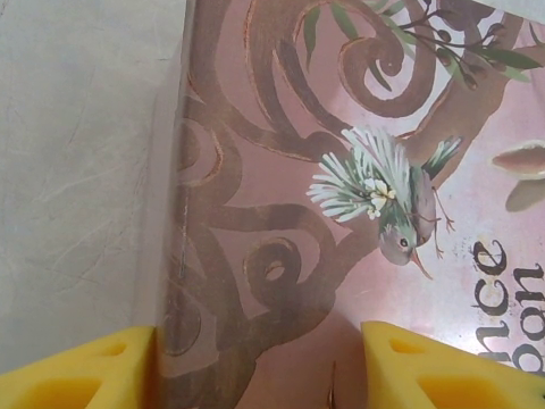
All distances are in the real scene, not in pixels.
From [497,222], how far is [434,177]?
2.1 cm

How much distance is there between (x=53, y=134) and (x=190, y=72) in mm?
90

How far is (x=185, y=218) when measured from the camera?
0.08m

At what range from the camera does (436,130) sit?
10.8 centimetres

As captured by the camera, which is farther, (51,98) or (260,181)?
(51,98)

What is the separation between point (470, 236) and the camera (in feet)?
0.35

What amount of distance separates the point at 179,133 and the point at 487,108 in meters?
0.08

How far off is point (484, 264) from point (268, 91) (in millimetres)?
65

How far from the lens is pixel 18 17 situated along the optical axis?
153mm

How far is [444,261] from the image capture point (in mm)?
103

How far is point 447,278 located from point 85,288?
114mm

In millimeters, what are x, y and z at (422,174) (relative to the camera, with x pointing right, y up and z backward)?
(35, 7, -104)

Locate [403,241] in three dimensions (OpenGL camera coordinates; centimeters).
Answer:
(2.9, -0.8, -9.9)

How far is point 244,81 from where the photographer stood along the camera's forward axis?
3.54 inches

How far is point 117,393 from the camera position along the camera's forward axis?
6.8 cm

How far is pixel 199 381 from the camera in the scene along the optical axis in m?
0.08

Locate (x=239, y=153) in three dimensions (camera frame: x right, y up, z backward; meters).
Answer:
(-0.007, 0.010, -0.087)

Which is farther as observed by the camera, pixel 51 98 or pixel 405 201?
pixel 51 98

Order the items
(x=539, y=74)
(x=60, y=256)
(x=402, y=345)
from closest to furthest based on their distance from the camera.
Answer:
(x=402, y=345)
(x=539, y=74)
(x=60, y=256)

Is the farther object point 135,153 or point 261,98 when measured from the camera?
point 135,153

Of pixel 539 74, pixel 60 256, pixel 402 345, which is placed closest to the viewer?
pixel 402 345

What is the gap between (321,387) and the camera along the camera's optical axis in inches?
3.43

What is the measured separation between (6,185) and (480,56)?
0.15 meters
